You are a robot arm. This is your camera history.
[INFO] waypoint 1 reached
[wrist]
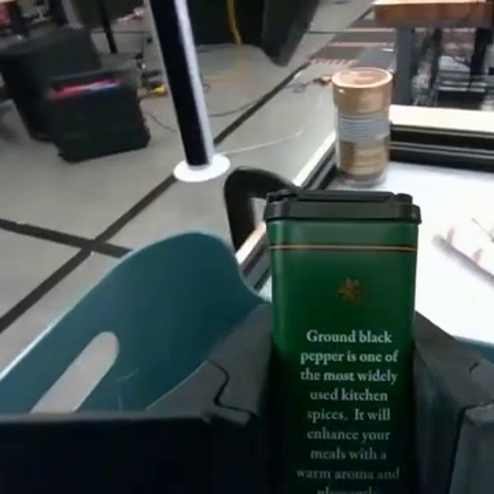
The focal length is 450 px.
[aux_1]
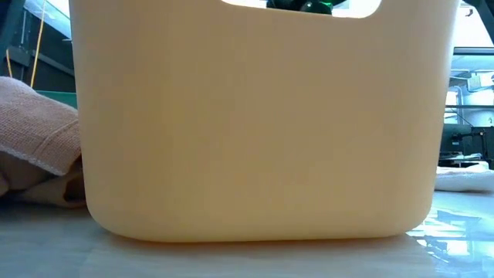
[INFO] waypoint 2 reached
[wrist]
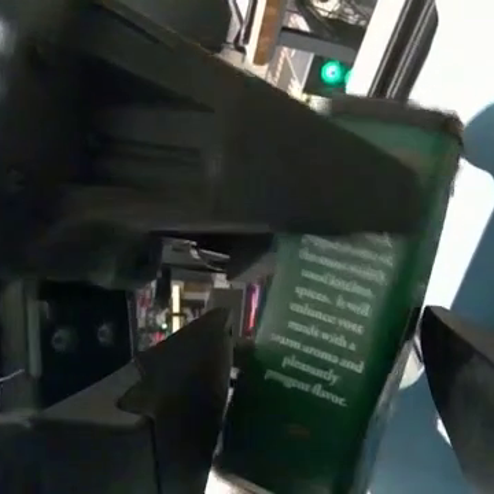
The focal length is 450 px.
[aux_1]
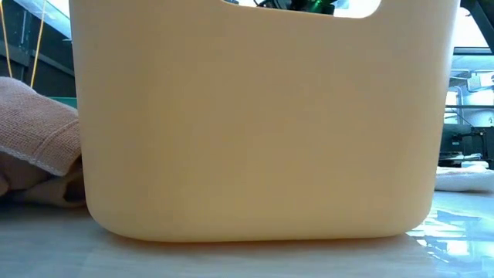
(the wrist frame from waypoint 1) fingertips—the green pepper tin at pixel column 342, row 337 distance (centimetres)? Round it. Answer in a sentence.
Distance from the claw tips to the green pepper tin at pixel column 342, row 337 is estimated at 3 cm.

